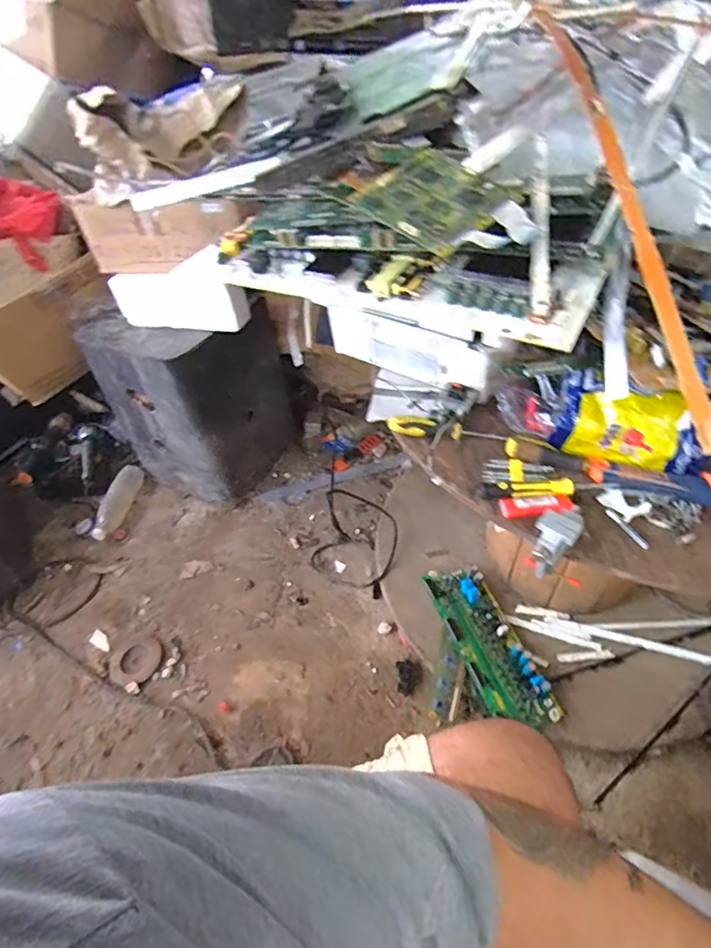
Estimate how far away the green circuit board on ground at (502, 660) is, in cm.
89.5
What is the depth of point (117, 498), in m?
1.191
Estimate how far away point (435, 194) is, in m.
0.479
